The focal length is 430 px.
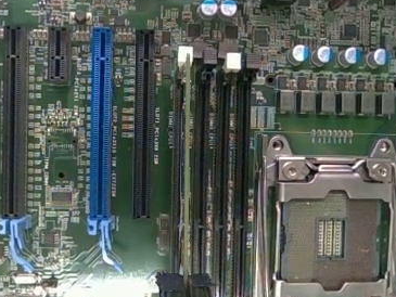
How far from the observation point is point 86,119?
0.679 feet

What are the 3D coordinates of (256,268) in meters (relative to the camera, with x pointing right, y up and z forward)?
(0.029, -0.061, 0.218)

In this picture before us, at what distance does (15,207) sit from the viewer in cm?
19.7

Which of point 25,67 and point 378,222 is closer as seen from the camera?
point 25,67

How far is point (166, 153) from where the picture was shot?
8.37 inches

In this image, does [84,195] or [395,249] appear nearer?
[84,195]

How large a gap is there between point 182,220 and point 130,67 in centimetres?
7.9

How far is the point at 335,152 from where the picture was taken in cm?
22.4

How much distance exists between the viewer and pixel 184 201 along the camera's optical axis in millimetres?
208

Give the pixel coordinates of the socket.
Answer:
[327,235]

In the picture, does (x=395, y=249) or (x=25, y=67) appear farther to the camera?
(x=395, y=249)

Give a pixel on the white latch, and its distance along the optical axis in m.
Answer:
(184, 57), 0.196 m

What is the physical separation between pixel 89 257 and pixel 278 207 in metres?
0.097

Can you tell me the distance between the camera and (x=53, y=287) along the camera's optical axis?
0.674 feet

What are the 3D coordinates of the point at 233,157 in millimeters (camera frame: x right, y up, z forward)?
(18, -5, 215)

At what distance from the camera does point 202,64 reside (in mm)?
203

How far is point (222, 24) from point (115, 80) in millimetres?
60

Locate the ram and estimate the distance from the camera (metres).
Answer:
(188, 170), 0.209 metres

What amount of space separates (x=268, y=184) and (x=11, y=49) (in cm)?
14.1

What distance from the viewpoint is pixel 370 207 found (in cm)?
22.5
